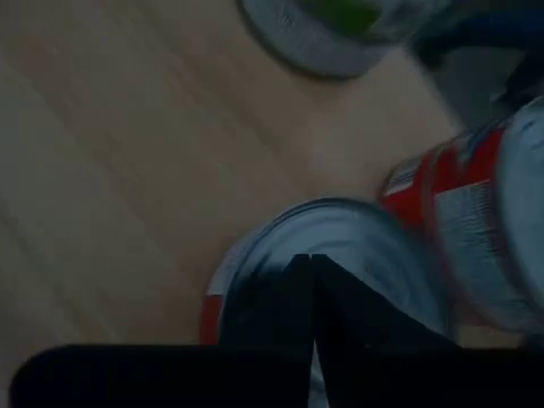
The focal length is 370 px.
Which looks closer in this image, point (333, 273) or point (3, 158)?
point (333, 273)

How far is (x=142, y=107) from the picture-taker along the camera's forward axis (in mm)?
280

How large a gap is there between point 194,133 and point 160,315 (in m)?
0.134

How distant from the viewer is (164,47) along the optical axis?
0.278 metres

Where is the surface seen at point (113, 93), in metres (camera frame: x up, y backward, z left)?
(0.085, -0.284, 0.122)

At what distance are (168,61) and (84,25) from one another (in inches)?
3.12

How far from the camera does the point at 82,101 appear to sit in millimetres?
277

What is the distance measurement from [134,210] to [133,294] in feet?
0.199

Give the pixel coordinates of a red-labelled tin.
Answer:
[351, 244]

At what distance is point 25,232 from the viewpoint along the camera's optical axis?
9.65 inches

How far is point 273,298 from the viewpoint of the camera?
0.075 metres

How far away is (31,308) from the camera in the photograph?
0.777 feet

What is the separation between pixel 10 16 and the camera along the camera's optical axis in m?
0.272

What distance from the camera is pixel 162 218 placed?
271 mm

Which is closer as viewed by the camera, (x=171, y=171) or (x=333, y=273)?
(x=333, y=273)

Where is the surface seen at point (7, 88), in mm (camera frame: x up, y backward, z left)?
(82, -261, 188)

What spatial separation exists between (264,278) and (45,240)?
0.655 feet

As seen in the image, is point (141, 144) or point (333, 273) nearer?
point (333, 273)
